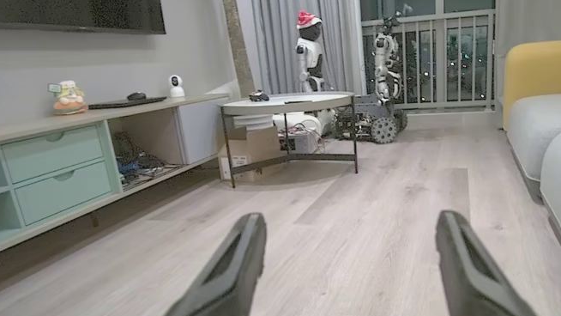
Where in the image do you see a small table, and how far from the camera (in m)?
(288, 106), 2.39 metres
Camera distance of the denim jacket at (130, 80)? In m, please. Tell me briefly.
The camera can't see the denim jacket from here.
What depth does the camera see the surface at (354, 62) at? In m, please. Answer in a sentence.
The picture puts the surface at (354, 62) at a depth of 3.94 metres.
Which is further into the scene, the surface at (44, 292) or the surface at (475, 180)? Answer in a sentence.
Of the pair the surface at (44, 292) and the surface at (475, 180), the one farther out is the surface at (475, 180).
